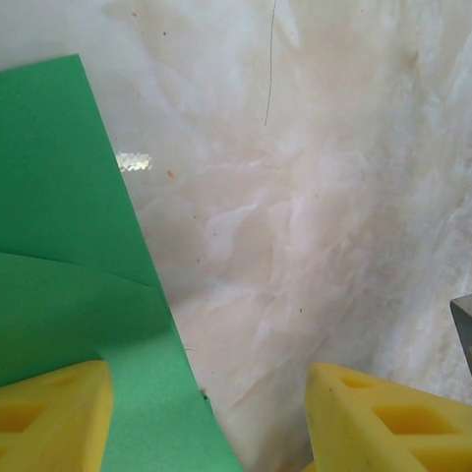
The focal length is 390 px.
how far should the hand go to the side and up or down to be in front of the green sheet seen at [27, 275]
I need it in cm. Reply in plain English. Move 3.6 centimeters left and 3.2 centimeters up to align with the green sheet seen at [27, 275].
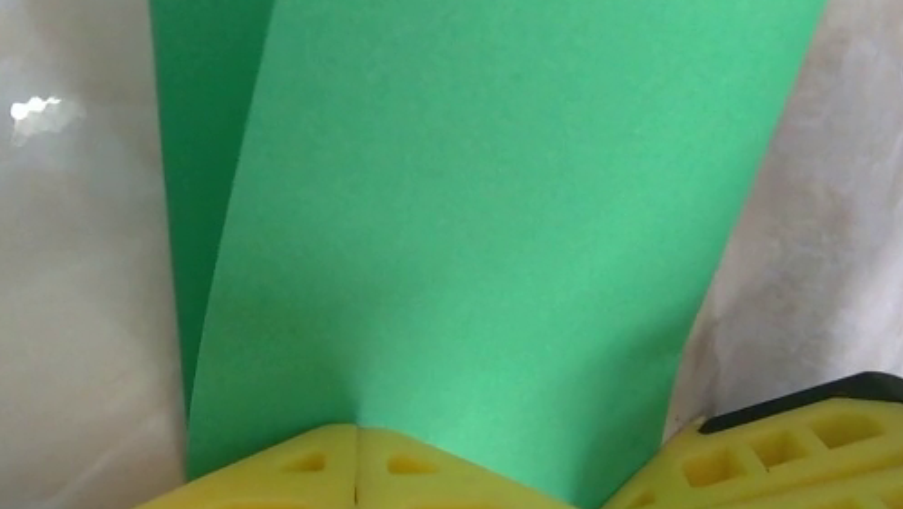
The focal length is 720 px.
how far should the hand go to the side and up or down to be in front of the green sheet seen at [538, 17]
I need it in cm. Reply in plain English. Move 2.1 centimeters right and 5.5 centimeters up to align with the green sheet seen at [538, 17].
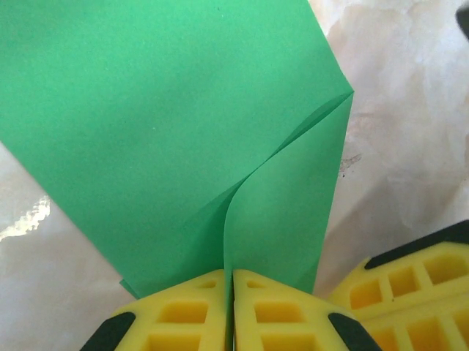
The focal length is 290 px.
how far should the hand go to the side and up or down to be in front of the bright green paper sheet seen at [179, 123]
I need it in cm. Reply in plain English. Move 1.5 centimeters left and 5.0 centimeters up to align with the bright green paper sheet seen at [179, 123].
